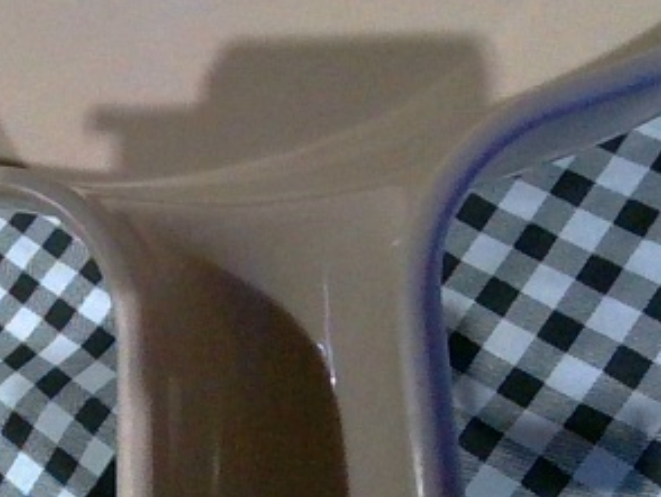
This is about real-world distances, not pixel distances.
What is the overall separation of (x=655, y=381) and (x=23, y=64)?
19.5 cm

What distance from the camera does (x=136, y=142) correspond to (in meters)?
0.163

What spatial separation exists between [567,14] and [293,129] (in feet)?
0.160

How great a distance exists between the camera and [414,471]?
0.077 m

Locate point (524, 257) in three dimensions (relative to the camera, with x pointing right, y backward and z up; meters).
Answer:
(0.059, -0.290, -0.003)

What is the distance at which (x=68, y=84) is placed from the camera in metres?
0.169

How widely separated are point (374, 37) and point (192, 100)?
0.112 ft

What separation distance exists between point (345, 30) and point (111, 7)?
46mm

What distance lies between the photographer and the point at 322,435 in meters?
0.084

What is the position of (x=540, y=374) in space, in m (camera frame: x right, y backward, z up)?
(0.060, -0.275, -0.037)

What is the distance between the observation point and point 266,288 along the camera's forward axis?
0.298 feet

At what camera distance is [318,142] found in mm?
158

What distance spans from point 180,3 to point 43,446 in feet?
0.579

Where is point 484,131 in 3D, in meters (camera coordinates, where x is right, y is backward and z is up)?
(0.013, -0.083, 0.010)

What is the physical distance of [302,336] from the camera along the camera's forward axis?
0.088m

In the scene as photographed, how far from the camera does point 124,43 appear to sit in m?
0.169

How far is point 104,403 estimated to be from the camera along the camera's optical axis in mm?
288
